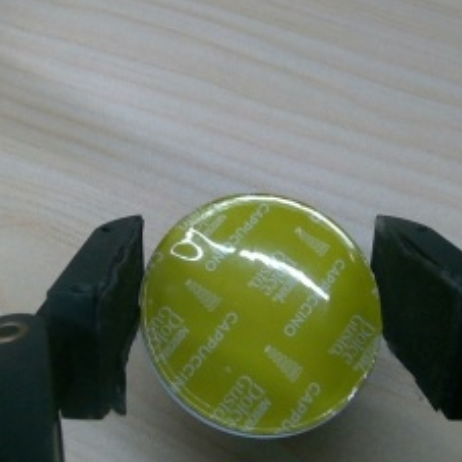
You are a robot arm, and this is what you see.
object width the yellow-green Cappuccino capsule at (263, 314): 44 mm
